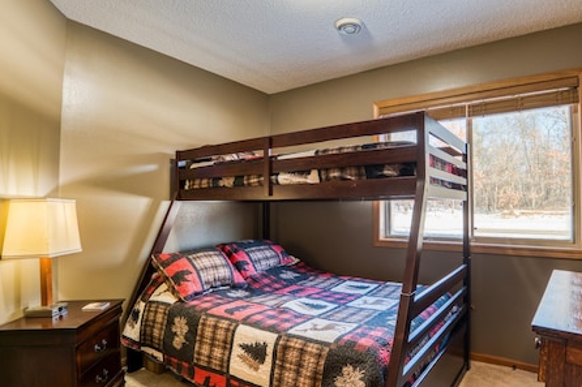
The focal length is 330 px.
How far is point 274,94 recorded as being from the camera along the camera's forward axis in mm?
3897

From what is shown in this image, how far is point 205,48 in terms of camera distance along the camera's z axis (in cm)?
282

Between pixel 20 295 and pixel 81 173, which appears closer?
pixel 20 295

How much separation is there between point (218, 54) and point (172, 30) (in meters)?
0.43

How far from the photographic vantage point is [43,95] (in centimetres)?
223

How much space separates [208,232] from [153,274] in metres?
0.67

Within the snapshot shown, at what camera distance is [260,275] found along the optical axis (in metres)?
2.88

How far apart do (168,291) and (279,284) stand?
83 centimetres

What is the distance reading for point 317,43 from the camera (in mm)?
2642

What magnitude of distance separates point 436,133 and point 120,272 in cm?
240

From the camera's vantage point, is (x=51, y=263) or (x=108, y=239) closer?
(x=51, y=263)

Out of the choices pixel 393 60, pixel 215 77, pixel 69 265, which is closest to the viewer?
pixel 69 265

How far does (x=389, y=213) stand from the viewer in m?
3.00

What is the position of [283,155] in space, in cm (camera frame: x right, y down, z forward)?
(-3, -24, 213)

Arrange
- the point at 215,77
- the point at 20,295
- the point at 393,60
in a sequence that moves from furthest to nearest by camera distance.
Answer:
the point at 215,77 → the point at 393,60 → the point at 20,295

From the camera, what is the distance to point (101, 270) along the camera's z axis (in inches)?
98.5

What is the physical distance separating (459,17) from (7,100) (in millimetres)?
2740

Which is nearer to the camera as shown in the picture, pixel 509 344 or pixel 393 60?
pixel 509 344

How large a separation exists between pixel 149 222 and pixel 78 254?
1.77ft

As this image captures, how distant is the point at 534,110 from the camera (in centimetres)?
230

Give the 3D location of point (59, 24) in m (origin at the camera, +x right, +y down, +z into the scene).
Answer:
(-1.48, -1.10, 2.38)

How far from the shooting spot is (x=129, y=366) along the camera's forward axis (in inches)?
99.6

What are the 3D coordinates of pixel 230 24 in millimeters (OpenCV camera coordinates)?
(-404, -1186, 2422)
